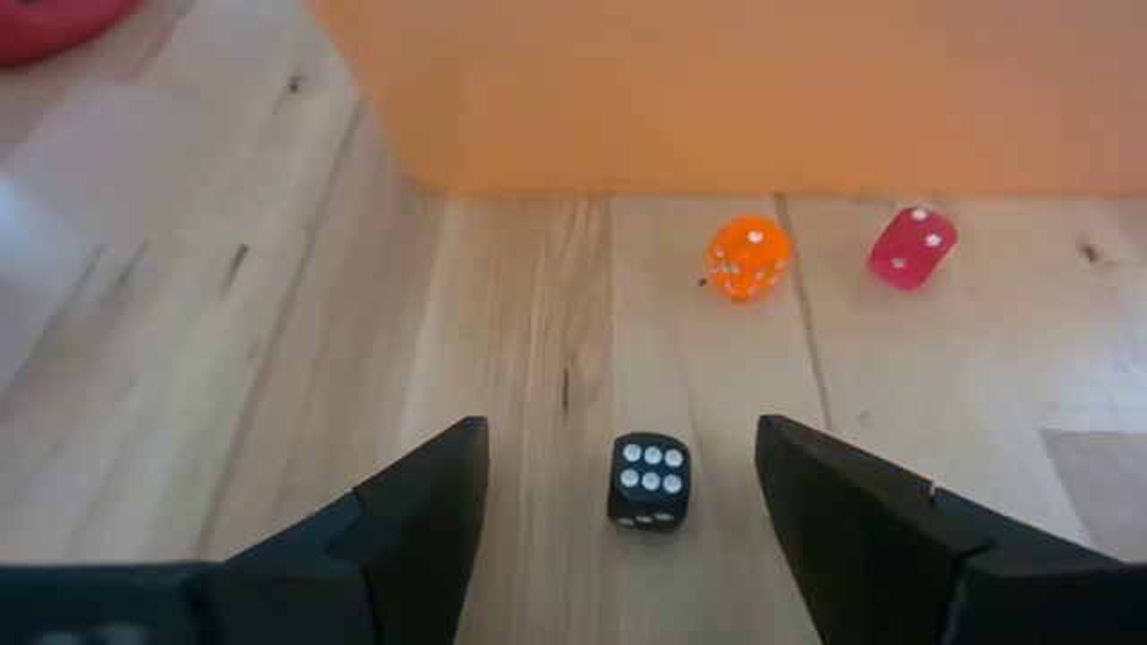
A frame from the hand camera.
Does a tool sliding straight from the tiny red die at (911, 246) to the tiny black die at (647, 481) move toward the image's right edge?
no

If something were placed exactly halfway between the tiny red die at (911, 246) and the tiny black die at (647, 481), would it appear to the right of the tiny red die at (911, 246)?
no

If this image were projected onto a see-through screen, is the tiny orange die at (748, 257) on the left or right for viewers behind the screen?
left

